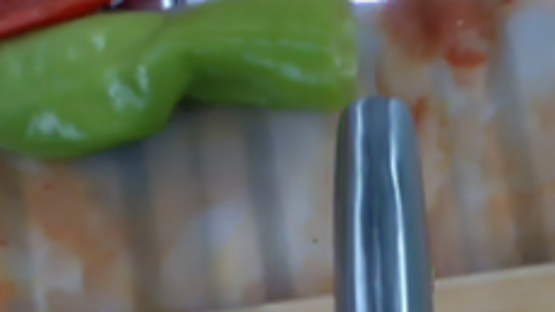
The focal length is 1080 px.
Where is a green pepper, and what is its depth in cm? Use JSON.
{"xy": [73, 90], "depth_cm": 32.3}
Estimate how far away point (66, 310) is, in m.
0.34
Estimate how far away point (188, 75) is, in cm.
32.5
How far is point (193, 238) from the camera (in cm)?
34.1
